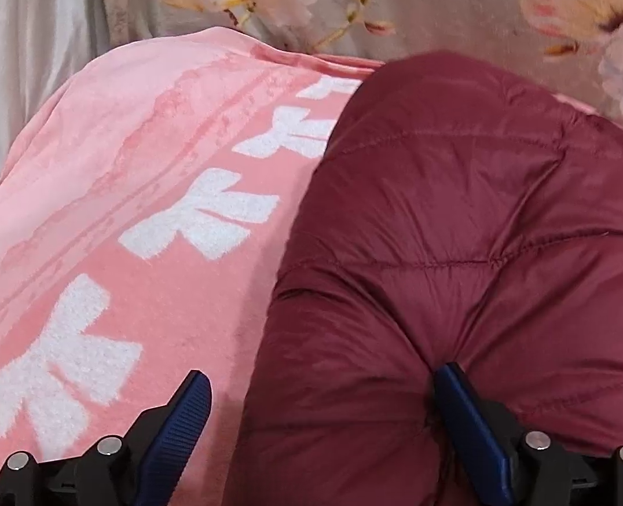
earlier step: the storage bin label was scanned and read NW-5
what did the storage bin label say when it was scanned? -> NW-5
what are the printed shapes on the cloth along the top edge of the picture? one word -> flowers
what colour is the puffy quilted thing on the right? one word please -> maroon
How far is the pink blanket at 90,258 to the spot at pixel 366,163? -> 20 centimetres
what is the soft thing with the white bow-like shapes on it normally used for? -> keeping warm
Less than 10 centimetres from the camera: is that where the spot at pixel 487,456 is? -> yes
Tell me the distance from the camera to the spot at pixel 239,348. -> 17 centimetres
